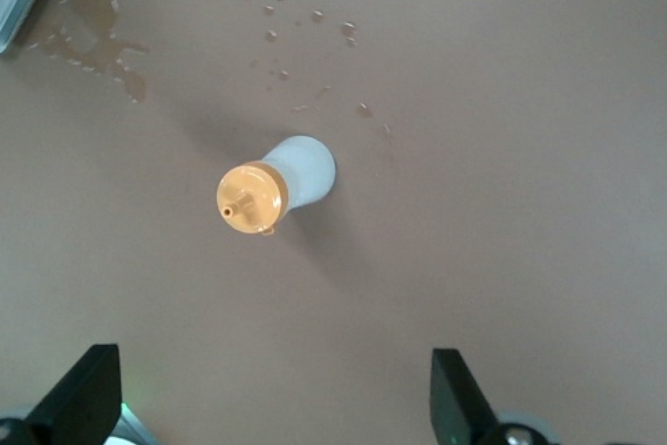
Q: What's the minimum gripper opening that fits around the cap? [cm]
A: About 5.4 centimetres.
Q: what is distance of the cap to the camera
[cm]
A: About 40.1 centimetres.
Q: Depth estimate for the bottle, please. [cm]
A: About 44.5 centimetres.
